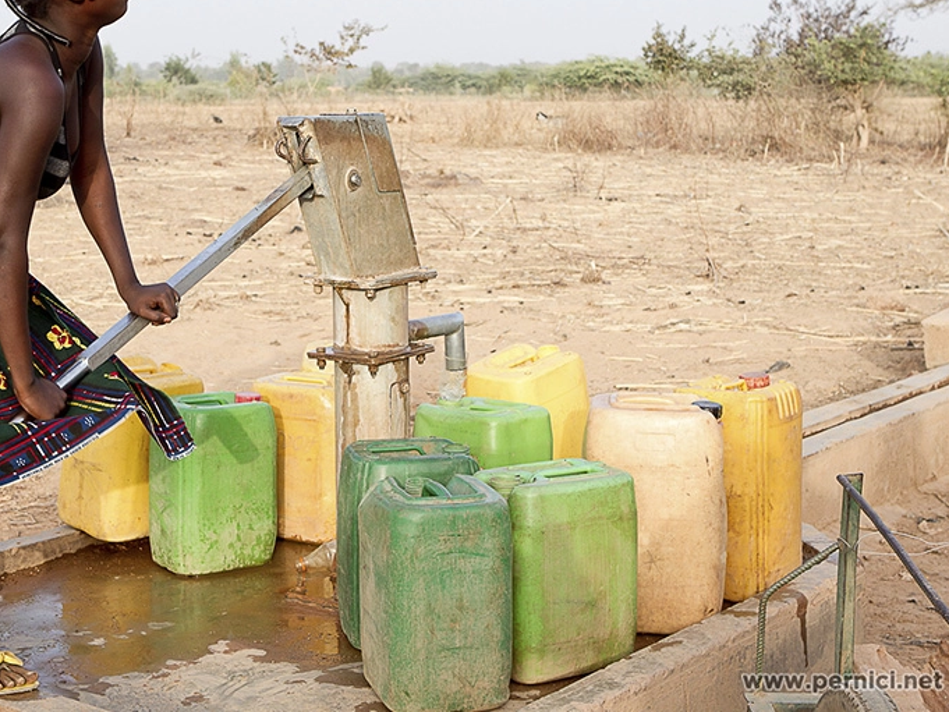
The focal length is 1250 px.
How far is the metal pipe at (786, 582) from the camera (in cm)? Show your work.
Opposite edges: (839, 540), (755, 673)
Actual span ≈ 29.5 cm
Span in pixels = √((839 - 755)² + (673 - 540)²) = 157 px
Distance = focal length · actual span / span in pixels = 1250 · 29.5 / 157 = 234.9 cm
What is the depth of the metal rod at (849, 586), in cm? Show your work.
Opposite edges: (850, 474), (846, 674)
Actual span ≈ 35.4 cm
Span in pixels = √((850 - 846)² + (674 - 474)²) = 200 px
Distance = focal length · actual span / span in pixels = 1250 · 35.4 / 200 = 221.2 cm
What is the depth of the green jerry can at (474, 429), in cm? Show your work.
Opposite edges: (413, 428), (553, 440)
Actual span ≈ 34.0 cm
Span in pixels = √((553 - 413)² + (440 - 428)²) = 141 px
Distance = focal length · actual span / span in pixels = 1250 · 34.0 / 141 = 301.4 cm
